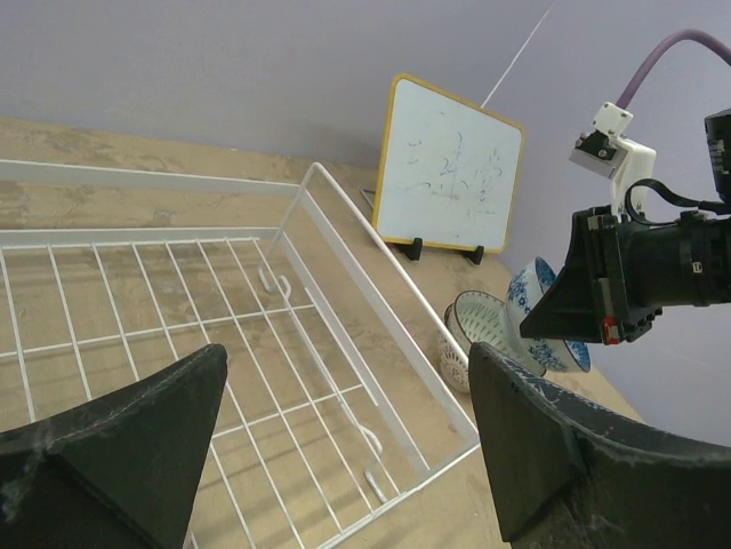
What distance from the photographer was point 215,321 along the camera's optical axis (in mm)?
384

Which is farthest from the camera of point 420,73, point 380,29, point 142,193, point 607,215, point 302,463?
point 420,73

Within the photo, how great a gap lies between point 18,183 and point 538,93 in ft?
2.443

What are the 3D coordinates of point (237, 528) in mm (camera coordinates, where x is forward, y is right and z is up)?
(278, -85, -158)

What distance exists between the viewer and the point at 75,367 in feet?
0.979

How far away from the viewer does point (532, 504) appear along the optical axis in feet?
0.304

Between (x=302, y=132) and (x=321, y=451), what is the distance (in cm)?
47.0

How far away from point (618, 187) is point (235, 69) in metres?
0.442

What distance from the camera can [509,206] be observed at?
748 mm

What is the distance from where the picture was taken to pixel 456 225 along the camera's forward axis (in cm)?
66.9

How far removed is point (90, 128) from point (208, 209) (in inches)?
6.21

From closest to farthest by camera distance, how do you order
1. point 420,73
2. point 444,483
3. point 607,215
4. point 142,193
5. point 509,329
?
1. point 607,215
2. point 444,483
3. point 509,329
4. point 142,193
5. point 420,73

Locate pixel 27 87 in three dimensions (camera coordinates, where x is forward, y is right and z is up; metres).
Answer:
(0.429, -0.335, 0.186)

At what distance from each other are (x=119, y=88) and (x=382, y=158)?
11.89 inches

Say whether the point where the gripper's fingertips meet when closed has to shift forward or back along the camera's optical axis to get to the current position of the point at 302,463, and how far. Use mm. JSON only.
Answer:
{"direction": "forward", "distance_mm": 184}

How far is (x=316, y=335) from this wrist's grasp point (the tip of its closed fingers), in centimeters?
29.1

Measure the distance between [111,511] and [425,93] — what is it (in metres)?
0.587

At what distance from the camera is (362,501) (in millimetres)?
334

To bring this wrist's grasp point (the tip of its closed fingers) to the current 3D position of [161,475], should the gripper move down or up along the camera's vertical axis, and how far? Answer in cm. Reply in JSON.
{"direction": "down", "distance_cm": 2.0}

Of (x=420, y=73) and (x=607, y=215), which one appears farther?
(x=420, y=73)

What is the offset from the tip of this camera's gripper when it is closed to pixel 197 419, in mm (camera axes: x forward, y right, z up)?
(-26, -40, -14)

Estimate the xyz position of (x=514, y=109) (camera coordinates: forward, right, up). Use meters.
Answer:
(0.795, 0.258, 0.304)

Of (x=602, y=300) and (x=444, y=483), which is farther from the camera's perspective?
(x=444, y=483)

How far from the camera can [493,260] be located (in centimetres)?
77.6

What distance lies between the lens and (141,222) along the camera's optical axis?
0.423 meters

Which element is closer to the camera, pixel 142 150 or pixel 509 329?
pixel 509 329

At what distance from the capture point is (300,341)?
0.419 m
